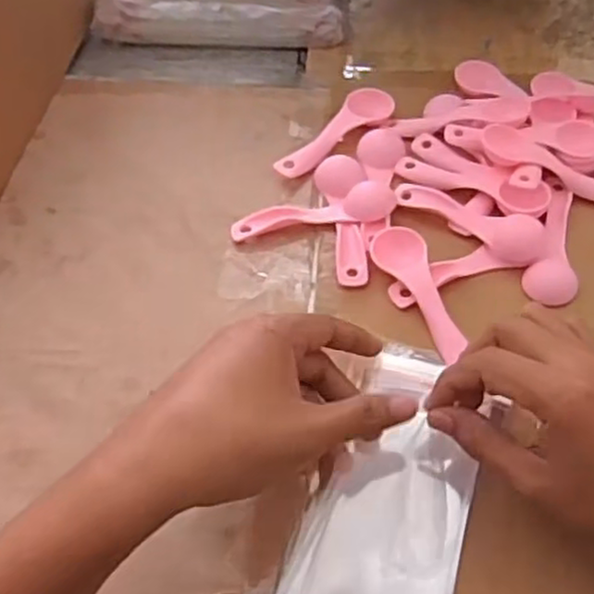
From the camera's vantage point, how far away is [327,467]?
0.400 meters

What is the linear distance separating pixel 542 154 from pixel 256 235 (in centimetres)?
20.8

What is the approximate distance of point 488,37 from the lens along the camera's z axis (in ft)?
2.005

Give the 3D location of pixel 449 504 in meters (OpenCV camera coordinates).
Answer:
(0.087, 0.118, 0.383)

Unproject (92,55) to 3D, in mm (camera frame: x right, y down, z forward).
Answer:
(-161, -196, 630)

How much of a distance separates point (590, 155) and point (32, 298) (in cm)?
39.0

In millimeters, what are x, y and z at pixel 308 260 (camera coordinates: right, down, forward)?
(11, -23, 480)

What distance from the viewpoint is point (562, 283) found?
44.5 cm

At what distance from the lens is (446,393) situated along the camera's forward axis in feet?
1.140

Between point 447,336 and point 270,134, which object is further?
point 270,134

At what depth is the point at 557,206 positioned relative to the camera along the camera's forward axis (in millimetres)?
474

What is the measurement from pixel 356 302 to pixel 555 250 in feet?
0.461

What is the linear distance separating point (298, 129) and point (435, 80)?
4.82 inches

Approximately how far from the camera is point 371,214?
0.487 meters

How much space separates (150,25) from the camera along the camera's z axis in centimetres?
62.0

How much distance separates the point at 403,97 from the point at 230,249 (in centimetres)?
19.4

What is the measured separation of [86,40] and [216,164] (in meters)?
0.186

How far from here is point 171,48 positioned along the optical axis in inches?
24.90

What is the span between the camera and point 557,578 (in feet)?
1.166

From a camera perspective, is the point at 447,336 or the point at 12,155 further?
the point at 12,155
